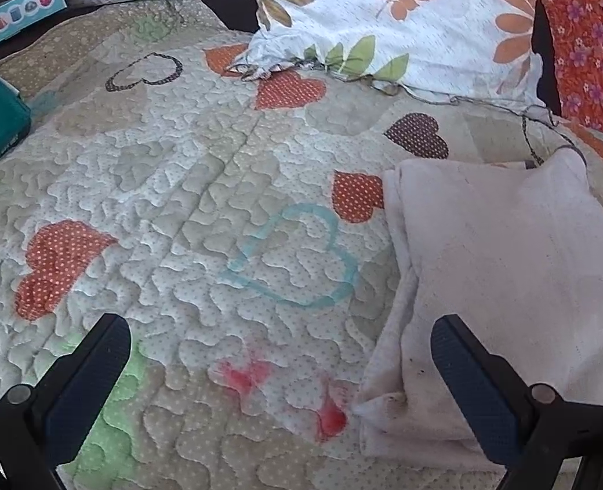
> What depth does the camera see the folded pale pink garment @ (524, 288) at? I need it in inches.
~7.0 inches.
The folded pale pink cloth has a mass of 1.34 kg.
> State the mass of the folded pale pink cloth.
The folded pale pink cloth has a mass of 1.34 kg.
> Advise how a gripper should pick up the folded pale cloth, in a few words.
Pinch the folded edge gently
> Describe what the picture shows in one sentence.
A folded pale pink cloth rests on a quilted bedspread with heart designs, with floral fabric at the back and two dark gripper fingers in the foreground.
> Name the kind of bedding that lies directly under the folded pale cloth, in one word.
Quilt
